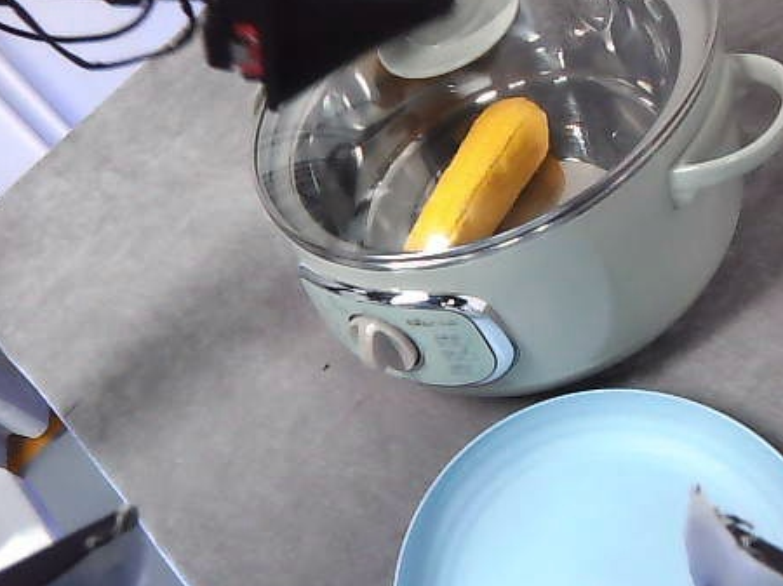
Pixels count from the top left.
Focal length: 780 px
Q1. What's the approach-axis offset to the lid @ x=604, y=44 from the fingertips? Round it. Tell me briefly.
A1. Roughly 35 cm.

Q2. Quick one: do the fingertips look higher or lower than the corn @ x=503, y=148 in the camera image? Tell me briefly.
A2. The fingertips are lower in the camera image.

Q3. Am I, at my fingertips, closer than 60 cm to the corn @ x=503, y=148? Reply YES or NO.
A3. YES

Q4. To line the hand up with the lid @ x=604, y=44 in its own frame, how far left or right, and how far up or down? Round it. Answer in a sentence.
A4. Move the gripper 10 cm to the right and 9 cm up.

